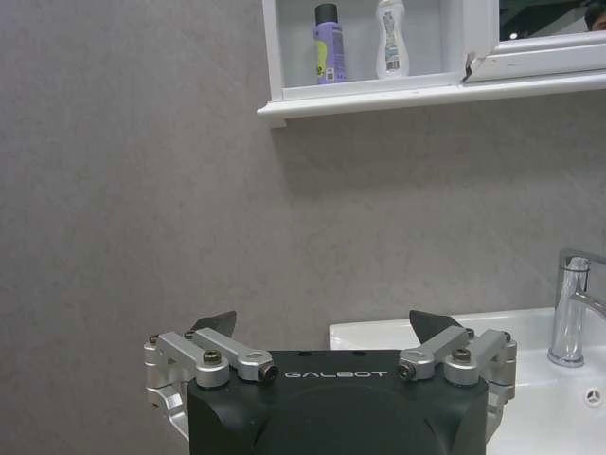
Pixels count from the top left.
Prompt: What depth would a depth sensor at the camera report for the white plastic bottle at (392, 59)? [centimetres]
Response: 54.9 centimetres.

